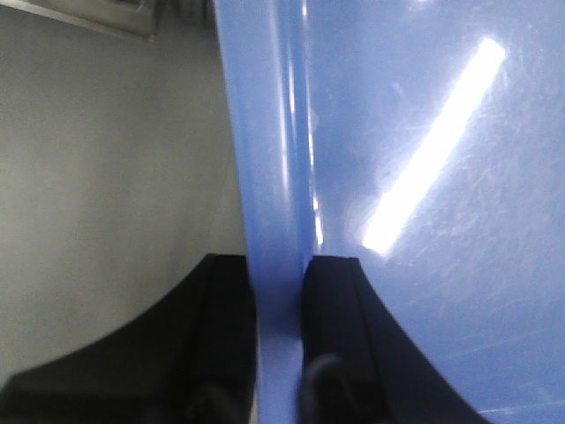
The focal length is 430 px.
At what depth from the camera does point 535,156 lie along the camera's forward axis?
0.150 metres

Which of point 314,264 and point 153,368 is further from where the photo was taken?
point 314,264

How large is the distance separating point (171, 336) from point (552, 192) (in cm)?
14.2

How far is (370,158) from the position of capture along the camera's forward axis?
0.145 meters

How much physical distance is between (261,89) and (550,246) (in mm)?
126

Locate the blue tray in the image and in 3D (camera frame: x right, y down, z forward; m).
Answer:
[441,177], at (0.058, -0.005, 0.149)

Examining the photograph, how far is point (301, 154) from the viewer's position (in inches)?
5.92

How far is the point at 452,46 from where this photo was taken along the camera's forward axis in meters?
0.139

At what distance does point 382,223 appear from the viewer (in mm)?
154

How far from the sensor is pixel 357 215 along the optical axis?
0.504 feet

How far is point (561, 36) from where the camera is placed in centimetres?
14.0

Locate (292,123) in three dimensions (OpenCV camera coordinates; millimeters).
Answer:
(5, -17, 109)

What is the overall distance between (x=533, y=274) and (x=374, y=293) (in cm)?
10.1

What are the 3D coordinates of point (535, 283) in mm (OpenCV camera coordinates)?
(98, 34, 163)

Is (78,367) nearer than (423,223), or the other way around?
(78,367)

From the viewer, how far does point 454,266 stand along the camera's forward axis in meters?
0.159

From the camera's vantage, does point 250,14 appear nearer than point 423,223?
Yes

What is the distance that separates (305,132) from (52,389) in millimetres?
111
